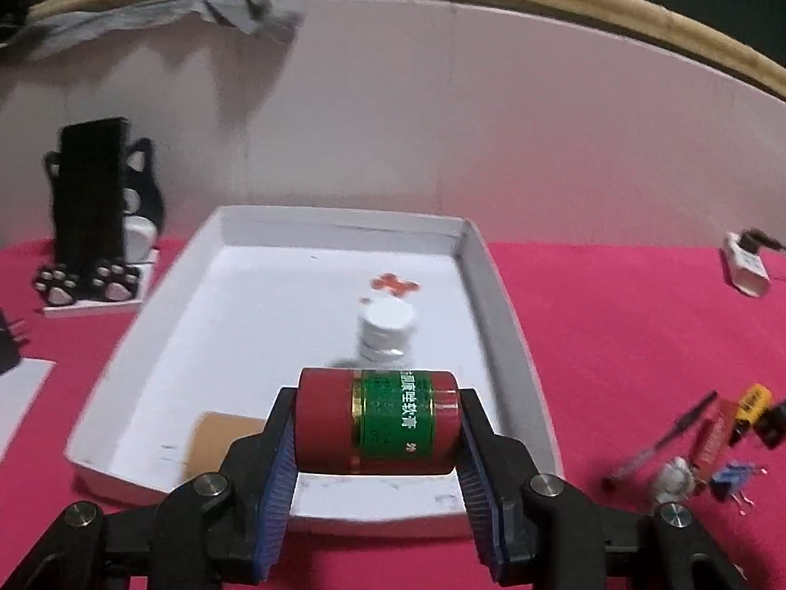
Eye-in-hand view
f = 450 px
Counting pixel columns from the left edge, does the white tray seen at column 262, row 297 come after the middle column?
No

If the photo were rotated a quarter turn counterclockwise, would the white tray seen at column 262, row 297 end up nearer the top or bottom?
Bottom

